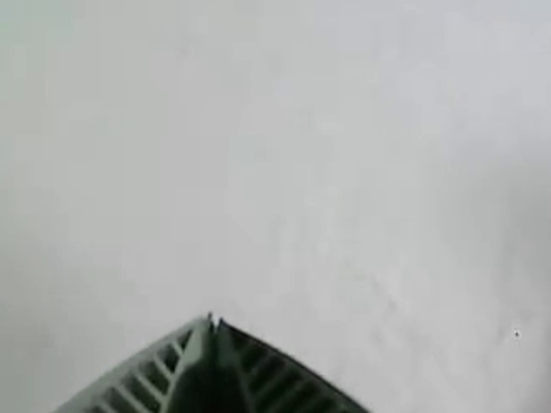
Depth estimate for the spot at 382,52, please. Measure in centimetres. 39.3
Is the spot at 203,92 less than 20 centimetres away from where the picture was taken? no
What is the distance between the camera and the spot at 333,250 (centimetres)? 33.3
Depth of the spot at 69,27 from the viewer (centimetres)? 43.9
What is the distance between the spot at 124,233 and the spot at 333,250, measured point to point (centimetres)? 10.0
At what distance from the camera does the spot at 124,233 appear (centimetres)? 35.5
